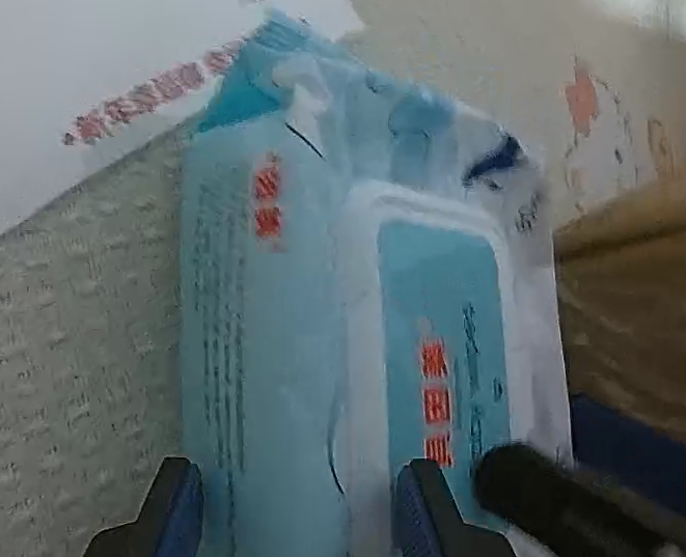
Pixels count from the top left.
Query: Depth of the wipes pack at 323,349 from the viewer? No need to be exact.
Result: The camera is 123 millimetres from the wipes pack at 323,349.
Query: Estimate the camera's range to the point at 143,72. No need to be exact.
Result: Roughly 163 millimetres.
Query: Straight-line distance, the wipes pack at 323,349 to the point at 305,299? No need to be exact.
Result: About 10 millimetres, straight-line.
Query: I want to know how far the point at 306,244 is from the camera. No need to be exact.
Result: Estimated at 125 millimetres.
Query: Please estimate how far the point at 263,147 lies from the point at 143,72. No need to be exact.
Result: That's roughly 57 millimetres.
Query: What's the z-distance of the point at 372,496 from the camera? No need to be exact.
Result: Maybe 123 millimetres.
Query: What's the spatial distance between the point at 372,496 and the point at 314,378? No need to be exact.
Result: It's about 27 millimetres.
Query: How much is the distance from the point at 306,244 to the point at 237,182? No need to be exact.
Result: Looks like 23 millimetres.
